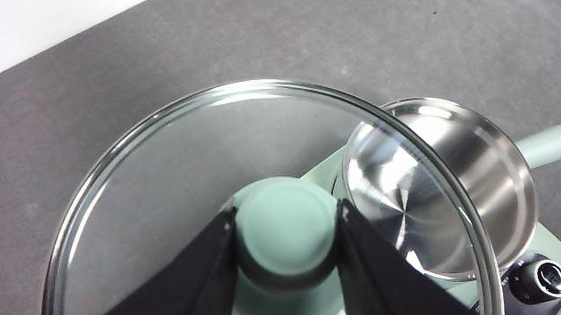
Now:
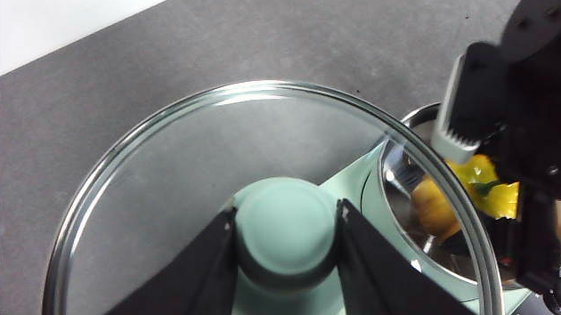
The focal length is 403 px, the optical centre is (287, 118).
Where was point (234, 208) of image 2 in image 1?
on the gripper
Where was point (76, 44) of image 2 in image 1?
[43, 54]
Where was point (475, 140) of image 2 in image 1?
moved
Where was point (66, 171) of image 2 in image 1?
[36, 183]
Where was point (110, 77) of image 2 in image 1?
[79, 86]
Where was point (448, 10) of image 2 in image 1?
[416, 6]
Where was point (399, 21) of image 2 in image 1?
[368, 19]
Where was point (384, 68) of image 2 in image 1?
[354, 65]
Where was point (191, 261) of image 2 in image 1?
on the gripper
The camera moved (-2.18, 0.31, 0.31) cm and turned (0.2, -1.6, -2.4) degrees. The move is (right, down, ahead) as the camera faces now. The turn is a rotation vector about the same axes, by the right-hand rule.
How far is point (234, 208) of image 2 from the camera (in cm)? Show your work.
In image 1: it moves with the camera, so can't triangulate
Depth by eye ≈ 11.4 cm
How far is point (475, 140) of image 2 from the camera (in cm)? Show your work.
In image 1: it moved, so can't triangulate
Depth by eye ≈ 24.3 cm
